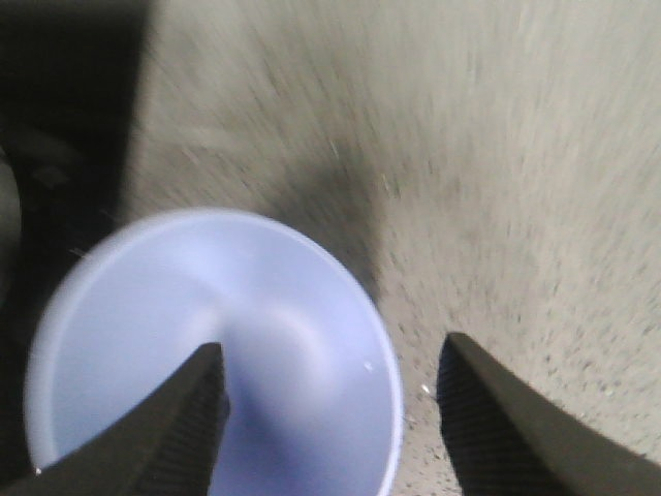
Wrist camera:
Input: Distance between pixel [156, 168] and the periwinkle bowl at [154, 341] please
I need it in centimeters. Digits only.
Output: 9.6
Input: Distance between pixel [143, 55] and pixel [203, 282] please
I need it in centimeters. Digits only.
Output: 14.4
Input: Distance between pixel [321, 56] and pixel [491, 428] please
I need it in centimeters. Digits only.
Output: 24.4
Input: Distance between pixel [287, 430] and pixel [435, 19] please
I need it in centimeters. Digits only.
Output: 23.0
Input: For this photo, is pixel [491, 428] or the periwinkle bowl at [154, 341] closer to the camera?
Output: pixel [491, 428]
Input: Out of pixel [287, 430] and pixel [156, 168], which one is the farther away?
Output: pixel [156, 168]
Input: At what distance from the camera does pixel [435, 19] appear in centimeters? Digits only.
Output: 28.1
